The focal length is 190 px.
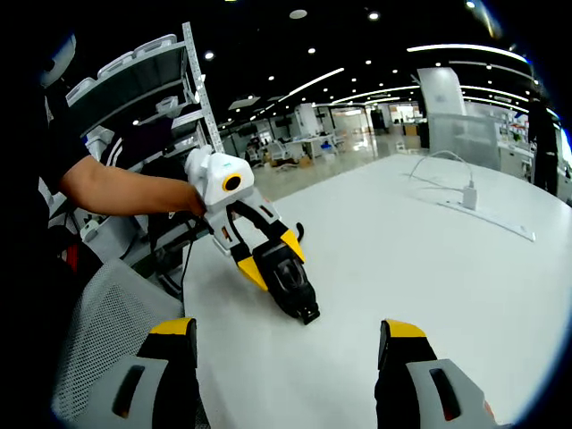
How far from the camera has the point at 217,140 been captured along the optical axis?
86.8cm

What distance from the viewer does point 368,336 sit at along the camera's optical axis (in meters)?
0.17

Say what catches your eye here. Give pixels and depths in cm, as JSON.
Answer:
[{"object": "tape measure", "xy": [291, 273], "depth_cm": 20.7}]

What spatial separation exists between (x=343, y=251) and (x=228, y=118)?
5599 millimetres

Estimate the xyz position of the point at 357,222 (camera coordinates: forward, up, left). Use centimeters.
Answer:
(37.9, 1.1, -14.5)

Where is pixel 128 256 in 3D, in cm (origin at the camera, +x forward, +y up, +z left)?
(82.7, -17.0, 95.3)

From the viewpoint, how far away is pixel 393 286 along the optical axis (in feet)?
0.71

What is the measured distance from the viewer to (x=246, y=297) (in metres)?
0.28

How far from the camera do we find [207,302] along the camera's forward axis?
0.28 meters

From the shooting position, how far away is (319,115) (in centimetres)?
468.8

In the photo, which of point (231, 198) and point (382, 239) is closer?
point (231, 198)

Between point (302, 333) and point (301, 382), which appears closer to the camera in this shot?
point (301, 382)

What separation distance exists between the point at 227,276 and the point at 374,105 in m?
6.05

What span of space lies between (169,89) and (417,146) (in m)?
5.44

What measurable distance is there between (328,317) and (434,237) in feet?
0.79

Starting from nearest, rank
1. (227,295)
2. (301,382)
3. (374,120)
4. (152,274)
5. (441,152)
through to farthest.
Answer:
(301,382) < (227,295) < (441,152) < (152,274) < (374,120)

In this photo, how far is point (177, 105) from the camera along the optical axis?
1.59 meters

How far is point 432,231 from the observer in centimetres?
28.0
